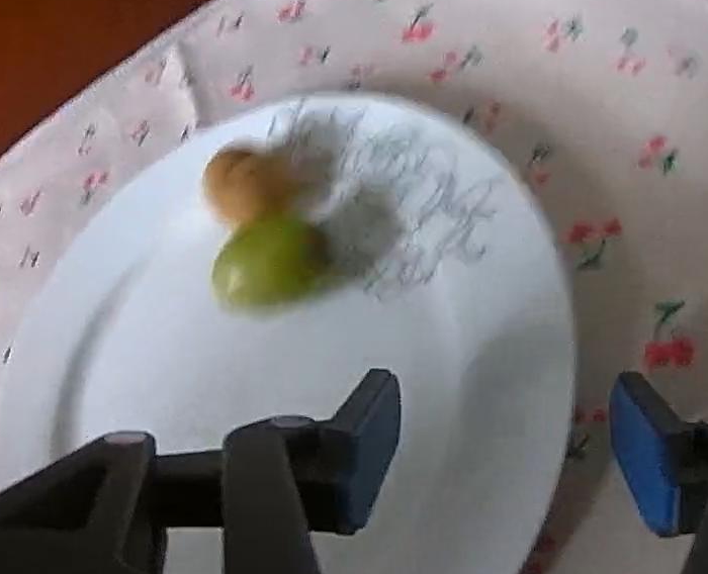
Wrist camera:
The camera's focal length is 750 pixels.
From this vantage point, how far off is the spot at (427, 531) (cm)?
Its depth is about 16.7 cm.
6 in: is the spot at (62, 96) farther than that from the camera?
Yes.
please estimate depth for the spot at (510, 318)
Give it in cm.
Looks like 18.2 cm.
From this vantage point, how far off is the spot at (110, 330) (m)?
Maybe 0.260 m.
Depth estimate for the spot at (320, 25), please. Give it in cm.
29.8 cm.
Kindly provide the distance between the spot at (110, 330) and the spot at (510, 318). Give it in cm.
Looks like 14.8 cm.
